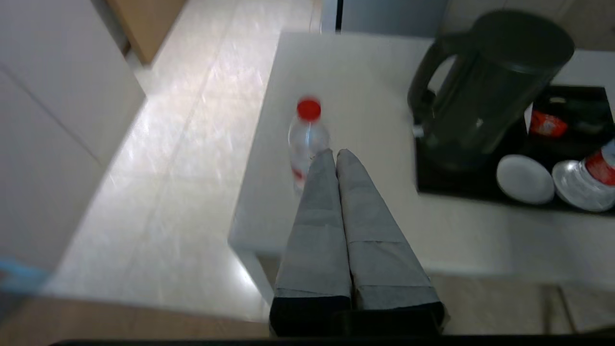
**Which is farther away in this picture, the surface at x=244, y=289 or the surface at x=470, y=57?**
The surface at x=244, y=289

**Can you tell me which is farther away, the surface at x=549, y=246 or the surface at x=44, y=38?**
The surface at x=44, y=38

**As seen in the photo, which lies farther from the camera: the surface at x=2, y=228 or the surface at x=62, y=172?**
The surface at x=62, y=172

**Where along the depth axis is the surface at x=496, y=116, counting from the camera in centimeters?**
About 48 cm

**Determine the distance from the surface at x=244, y=289 to the surface at x=62, y=172. Give it in centimeters.**
About 93 cm

**Please compute the straight-line distance between the surface at x=470, y=57 and the surface at x=549, y=246. Give it in centimeters.**
About 34 cm

